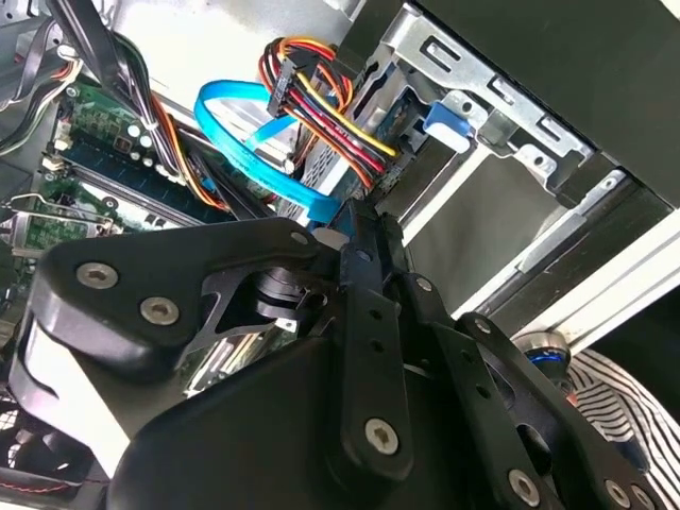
Prompt: Estimate depth: the spot at pixel (28, 494). Use centimeters.
Response: From where the picture was taken, the spot at pixel (28, 494) is about 29.4 cm away.

Prompt: depth from camera for the spot at pixel (581, 138)
Use centimeters.
Response: The depth at the spot at pixel (581, 138) is 13.8 cm.

Prompt: checking depth order, the spot at pixel (659, 415) or the spot at pixel (532, 138) nearer the camera?
Response: Of the spot at pixel (659, 415) and the spot at pixel (532, 138), the lower depth value goes to the spot at pixel (532, 138).

Prompt: Checking: how far is the spot at pixel (91, 400) from my camera right now? Use centimeters.
Response: The range from the camera to the spot at pixel (91, 400) is 6.4 cm.

Prompt: closer one? the spot at pixel (48, 446) / the spot at pixel (517, 87)
Response: Looking at the spot at pixel (48, 446) and the spot at pixel (517, 87), what sits nearer the lens is the spot at pixel (517, 87).

